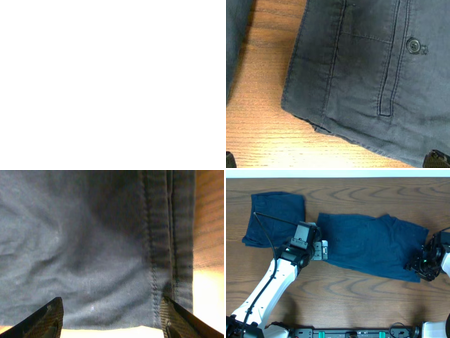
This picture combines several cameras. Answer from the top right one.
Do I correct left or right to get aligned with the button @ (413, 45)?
Right
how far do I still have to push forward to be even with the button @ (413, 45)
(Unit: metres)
0.132 m
